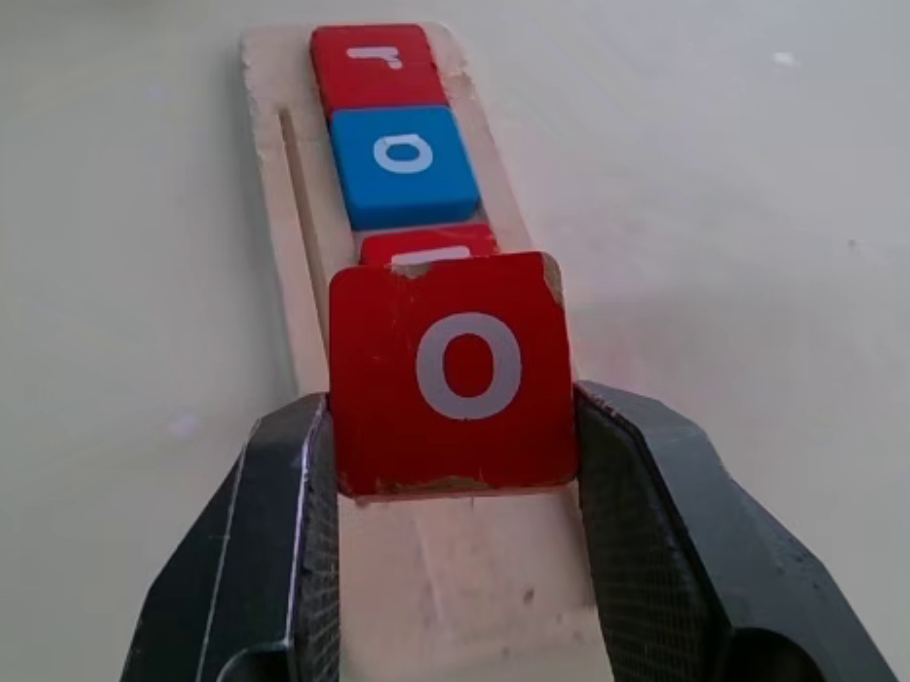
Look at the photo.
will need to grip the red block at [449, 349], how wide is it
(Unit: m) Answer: ~0.030 m
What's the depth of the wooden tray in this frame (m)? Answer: ~0.147 m
